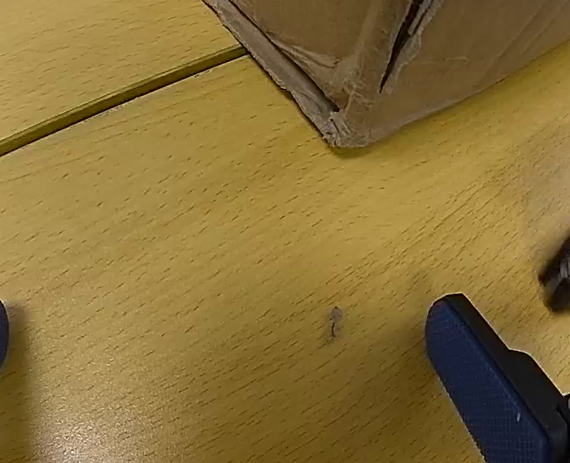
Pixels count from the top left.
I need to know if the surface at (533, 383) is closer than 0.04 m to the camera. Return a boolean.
false
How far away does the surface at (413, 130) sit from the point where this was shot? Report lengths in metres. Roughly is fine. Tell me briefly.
About 0.15 m from the camera.
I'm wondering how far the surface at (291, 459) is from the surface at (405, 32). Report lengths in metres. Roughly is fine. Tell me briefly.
Around 0.09 m.
